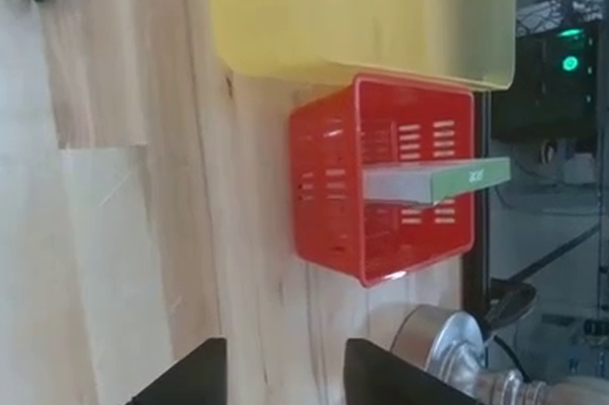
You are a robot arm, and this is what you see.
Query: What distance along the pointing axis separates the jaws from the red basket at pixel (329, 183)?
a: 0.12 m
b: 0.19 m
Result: b
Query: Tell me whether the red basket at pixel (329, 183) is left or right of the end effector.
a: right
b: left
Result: a
